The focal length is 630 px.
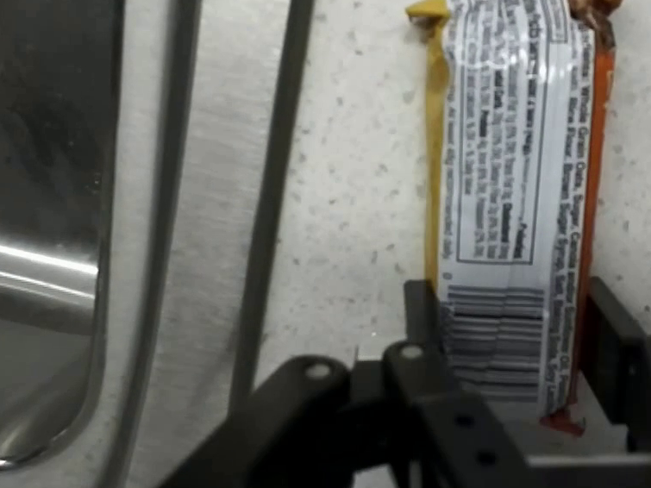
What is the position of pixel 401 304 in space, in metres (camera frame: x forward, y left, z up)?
(0.182, -0.022, -0.018)

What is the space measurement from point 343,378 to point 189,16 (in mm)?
105

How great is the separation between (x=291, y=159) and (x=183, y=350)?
0.065 meters

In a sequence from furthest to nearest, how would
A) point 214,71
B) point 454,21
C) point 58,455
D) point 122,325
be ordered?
point 58,455 > point 122,325 > point 214,71 > point 454,21

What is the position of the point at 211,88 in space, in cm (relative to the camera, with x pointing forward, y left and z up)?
(17.2, 2.9, 4.1)

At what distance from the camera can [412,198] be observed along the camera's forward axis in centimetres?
17.4

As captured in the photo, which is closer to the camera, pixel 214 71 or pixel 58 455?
pixel 214 71

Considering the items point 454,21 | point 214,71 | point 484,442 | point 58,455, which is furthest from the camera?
point 58,455

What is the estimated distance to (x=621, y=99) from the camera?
15.7cm

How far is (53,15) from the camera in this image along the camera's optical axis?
284mm

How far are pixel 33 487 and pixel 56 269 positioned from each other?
0.338 feet

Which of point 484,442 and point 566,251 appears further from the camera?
point 566,251

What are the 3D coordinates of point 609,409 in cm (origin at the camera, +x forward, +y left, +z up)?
(13.5, -6.3, -3.7)

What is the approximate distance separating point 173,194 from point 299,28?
0.056 meters

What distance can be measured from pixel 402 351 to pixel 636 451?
52 millimetres

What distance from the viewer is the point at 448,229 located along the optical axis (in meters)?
0.156

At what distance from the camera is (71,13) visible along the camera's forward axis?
28.0 centimetres

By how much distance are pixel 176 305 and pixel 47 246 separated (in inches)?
5.14

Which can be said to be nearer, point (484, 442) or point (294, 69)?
point (484, 442)

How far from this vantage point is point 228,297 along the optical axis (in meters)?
0.185

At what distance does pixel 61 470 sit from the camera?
0.211m

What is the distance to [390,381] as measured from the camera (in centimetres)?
11.9

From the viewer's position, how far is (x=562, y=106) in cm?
14.2
